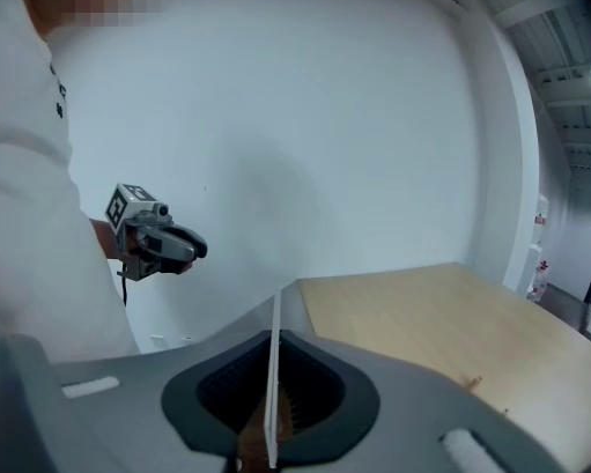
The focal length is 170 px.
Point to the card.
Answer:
(274,324)

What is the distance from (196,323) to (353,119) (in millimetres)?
1148

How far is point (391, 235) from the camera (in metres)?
0.747

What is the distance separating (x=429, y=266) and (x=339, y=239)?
1.839ft

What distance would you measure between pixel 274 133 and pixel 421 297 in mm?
817

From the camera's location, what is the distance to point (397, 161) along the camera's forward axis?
67.5 cm

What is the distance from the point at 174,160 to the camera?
0.559 m

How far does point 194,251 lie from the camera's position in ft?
0.832

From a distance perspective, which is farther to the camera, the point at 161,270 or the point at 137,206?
the point at 161,270

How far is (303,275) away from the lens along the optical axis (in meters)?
0.732

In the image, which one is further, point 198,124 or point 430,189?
point 430,189

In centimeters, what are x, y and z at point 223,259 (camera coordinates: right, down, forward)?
(-29.2, 9.4, 67.0)

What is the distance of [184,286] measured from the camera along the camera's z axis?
67.0 cm

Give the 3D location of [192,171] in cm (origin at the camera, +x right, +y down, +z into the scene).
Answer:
(-38.5, -25.3, 57.9)

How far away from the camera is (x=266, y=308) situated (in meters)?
0.745

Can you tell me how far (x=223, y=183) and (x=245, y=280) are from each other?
404 mm

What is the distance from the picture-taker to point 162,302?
67.3 centimetres

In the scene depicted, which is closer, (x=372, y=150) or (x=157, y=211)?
(x=157, y=211)
